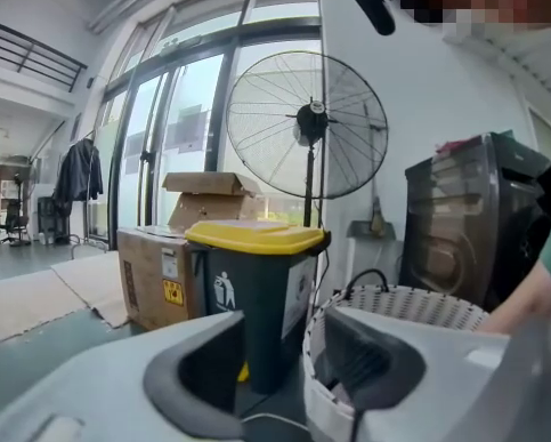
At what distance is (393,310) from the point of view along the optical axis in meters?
0.38

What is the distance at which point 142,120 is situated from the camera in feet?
5.51

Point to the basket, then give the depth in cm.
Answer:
(408, 306), 35.8 cm

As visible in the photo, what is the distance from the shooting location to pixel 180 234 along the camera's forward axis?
0.70 metres

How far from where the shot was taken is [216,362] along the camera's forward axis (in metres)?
0.06

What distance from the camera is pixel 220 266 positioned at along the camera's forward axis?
434mm

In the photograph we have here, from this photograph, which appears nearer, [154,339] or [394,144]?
[154,339]

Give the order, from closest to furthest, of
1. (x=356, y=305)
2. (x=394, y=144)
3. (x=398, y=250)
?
(x=356, y=305), (x=398, y=250), (x=394, y=144)

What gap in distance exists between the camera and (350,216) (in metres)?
0.97

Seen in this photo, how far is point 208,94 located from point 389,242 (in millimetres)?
2038

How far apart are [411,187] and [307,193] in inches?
19.00

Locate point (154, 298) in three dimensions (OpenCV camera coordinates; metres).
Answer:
(-0.495, 0.314, 0.582)

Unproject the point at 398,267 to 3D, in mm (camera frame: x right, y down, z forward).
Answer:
(624, 235, 743)

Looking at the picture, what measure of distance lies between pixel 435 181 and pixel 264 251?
64.0 centimetres

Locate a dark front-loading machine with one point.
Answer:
[464,240]

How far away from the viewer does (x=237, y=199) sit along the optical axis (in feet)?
3.14

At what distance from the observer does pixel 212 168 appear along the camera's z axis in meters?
1.45

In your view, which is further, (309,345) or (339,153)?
(339,153)

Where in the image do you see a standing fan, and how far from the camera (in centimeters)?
(306, 126), 72.2 centimeters

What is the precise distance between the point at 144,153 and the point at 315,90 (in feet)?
6.08
